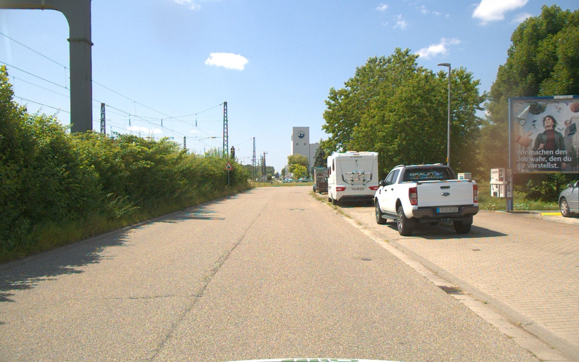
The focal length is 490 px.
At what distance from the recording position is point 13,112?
8.98 meters

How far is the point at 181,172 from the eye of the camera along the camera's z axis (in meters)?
22.5

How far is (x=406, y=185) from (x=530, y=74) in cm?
1652

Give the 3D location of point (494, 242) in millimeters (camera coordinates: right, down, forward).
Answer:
(4464, 1372, 10852)

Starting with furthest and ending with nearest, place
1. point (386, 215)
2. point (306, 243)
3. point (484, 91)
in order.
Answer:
point (484, 91) → point (386, 215) → point (306, 243)

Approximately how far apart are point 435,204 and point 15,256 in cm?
907

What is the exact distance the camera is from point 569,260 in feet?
27.4

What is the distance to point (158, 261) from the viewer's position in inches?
348

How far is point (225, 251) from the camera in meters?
10.3

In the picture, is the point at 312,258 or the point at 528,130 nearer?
the point at 312,258

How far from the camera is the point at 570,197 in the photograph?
15.4 metres

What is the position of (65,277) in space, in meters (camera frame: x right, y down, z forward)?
(-3.48, 1.43, 7.40)

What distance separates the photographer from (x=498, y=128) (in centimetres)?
2766

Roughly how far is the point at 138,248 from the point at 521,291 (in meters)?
7.42

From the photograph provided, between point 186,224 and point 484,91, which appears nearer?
point 186,224

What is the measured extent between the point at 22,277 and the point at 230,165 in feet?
124

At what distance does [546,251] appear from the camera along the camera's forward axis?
9258 mm

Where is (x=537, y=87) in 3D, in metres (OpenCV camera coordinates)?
(13.05, -4.66, 26.16)

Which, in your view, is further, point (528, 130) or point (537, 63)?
point (537, 63)

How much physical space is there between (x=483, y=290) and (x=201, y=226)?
395 inches

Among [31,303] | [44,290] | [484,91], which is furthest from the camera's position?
[484,91]

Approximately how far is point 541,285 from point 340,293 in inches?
112

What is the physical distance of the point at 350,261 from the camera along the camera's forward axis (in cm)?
917
